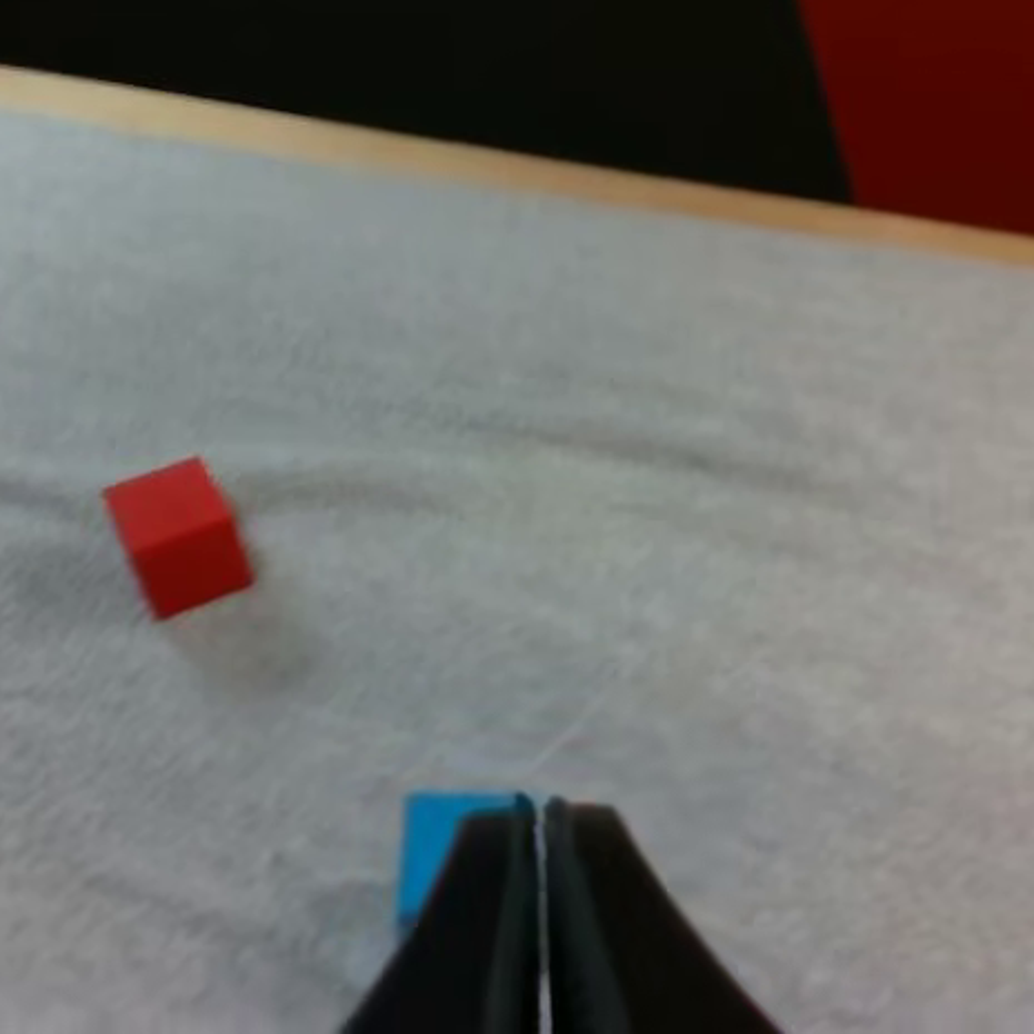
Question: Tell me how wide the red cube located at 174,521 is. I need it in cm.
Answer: 4.0 cm.

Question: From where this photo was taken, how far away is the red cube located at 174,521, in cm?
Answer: 49.0 cm.

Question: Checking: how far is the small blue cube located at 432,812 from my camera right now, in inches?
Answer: 15.8 in.

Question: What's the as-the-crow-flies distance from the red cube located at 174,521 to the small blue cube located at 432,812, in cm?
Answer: 15.6 cm.

